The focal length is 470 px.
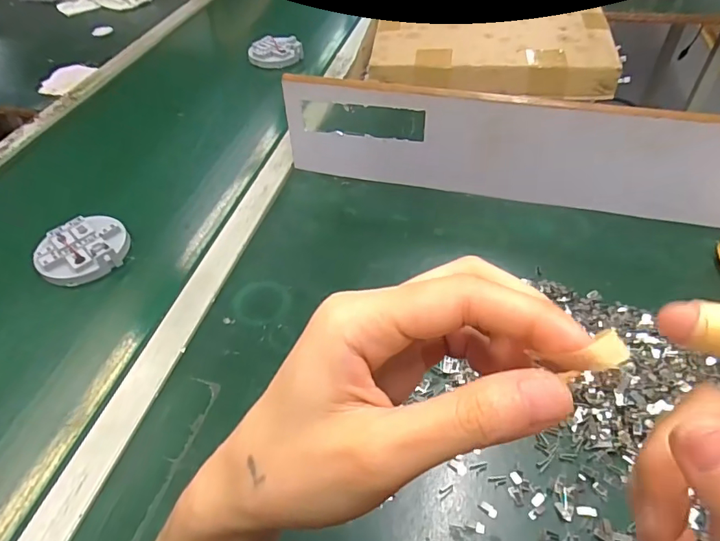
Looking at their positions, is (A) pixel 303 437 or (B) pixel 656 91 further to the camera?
(B) pixel 656 91

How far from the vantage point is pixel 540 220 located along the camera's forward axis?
0.574m

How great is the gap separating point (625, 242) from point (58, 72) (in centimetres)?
100.8

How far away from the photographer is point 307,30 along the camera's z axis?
1.693m

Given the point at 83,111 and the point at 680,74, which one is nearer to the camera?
the point at 83,111

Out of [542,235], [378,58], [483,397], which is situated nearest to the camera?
[483,397]

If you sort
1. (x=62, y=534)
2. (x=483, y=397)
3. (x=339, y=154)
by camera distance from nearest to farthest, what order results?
(x=483, y=397) < (x=62, y=534) < (x=339, y=154)

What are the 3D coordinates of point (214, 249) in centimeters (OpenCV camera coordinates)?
(-17.1, -2.4, 55.6)

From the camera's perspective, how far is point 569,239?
565 millimetres

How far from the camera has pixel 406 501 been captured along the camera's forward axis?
1.209 feet

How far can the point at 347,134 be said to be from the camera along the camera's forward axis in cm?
61.0

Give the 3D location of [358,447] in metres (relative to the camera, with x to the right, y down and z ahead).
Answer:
(-0.001, 0.050, 0.133)

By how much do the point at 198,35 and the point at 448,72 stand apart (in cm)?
73.6

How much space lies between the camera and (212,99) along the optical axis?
0.846m

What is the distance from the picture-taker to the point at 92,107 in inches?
32.05

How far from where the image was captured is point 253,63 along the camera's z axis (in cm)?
93.4

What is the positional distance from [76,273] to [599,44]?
77.6cm

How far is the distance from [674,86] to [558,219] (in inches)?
49.63

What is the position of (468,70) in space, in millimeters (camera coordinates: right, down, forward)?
(162, -298, 704)

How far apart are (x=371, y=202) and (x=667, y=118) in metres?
0.337

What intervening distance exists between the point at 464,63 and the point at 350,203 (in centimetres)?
29.2

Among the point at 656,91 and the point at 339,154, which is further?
the point at 656,91

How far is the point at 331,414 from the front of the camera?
141mm
